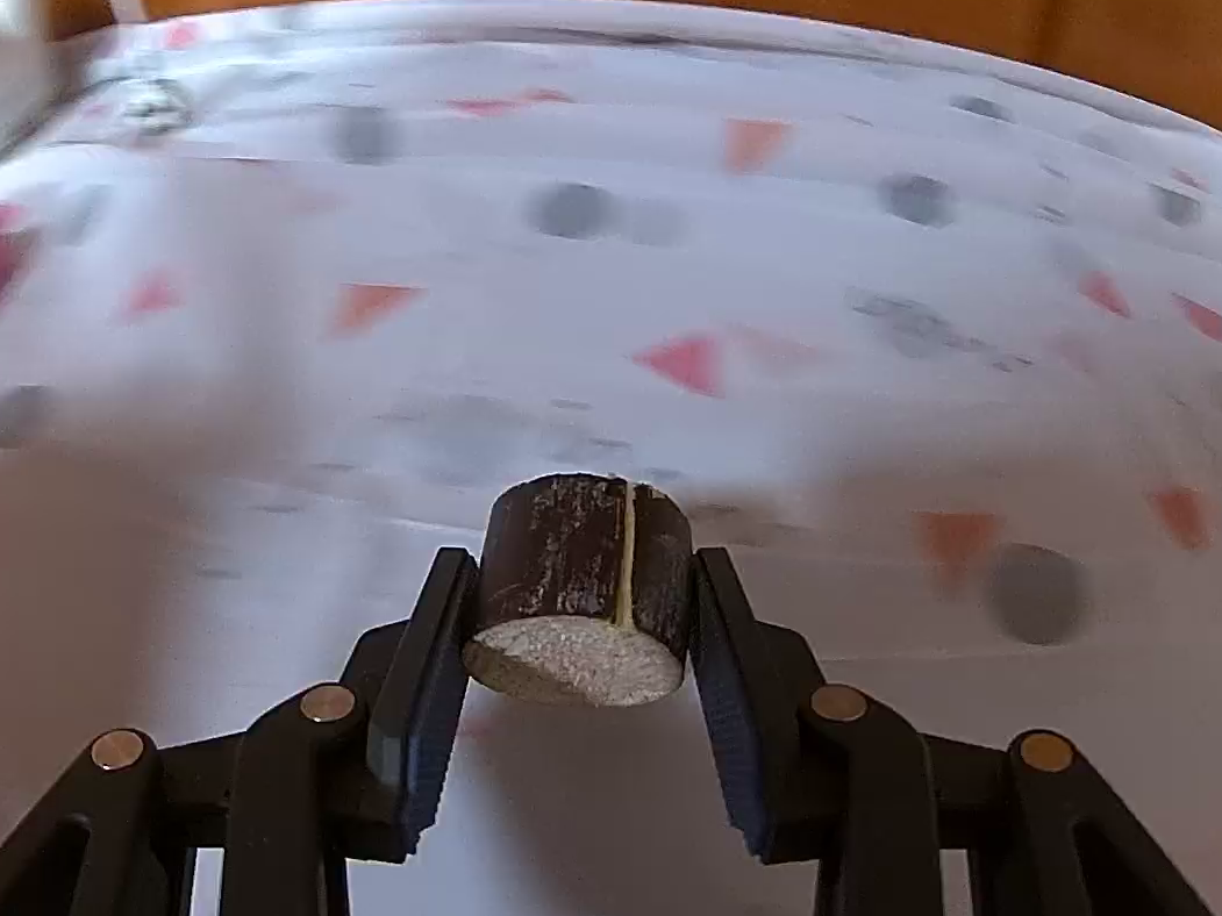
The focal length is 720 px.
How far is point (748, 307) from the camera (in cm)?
22.6
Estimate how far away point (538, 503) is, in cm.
10.8
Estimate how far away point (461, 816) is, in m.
0.118
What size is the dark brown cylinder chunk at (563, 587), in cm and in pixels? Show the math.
Physical size ≈ 3.2 cm
Edge pixels: (480, 576), (690, 604)
Size in pixels = √((690 − 480)² + (604 − 576)²) = 212 px
